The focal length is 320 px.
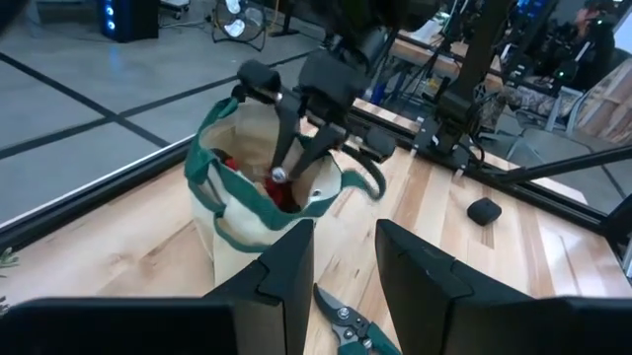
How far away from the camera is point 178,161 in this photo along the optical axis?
21.07 inches

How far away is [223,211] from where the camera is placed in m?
0.293

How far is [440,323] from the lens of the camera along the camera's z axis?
6.3cm

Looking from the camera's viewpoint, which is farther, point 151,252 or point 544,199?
point 544,199

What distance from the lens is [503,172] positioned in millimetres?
800

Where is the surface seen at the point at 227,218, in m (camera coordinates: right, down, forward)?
(-0.082, 0.033, 0.288)

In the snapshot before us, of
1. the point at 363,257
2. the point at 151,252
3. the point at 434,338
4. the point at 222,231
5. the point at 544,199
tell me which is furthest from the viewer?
the point at 544,199

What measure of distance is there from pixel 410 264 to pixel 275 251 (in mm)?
33

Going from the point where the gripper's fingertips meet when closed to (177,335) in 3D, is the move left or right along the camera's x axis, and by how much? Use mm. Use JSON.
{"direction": "left", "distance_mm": 26}

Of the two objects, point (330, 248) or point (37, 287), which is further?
point (330, 248)

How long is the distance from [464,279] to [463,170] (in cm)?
78.9

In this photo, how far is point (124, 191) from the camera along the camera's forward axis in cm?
44.9

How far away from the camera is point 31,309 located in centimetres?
3.5

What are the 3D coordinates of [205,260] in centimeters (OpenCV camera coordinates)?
(-14.0, 9.8, 39.6)

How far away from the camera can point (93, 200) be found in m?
0.407

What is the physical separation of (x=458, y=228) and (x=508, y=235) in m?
0.111

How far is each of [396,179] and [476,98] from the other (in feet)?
0.926

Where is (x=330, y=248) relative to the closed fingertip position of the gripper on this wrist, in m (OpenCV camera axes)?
(0.008, 0.082, 0.379)

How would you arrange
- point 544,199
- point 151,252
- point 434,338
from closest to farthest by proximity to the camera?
1. point 434,338
2. point 151,252
3. point 544,199

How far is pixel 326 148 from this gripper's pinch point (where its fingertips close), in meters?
0.236

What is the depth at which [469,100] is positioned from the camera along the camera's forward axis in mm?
738

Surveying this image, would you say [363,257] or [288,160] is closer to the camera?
[288,160]

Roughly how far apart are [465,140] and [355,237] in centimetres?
47.4

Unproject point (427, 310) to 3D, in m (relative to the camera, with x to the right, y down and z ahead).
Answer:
(0.023, 0.028, 0.069)

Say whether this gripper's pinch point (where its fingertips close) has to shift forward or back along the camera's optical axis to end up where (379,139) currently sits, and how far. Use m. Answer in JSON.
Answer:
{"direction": "forward", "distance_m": 0.232}

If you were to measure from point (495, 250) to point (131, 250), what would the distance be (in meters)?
0.580

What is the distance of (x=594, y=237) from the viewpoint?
715 millimetres
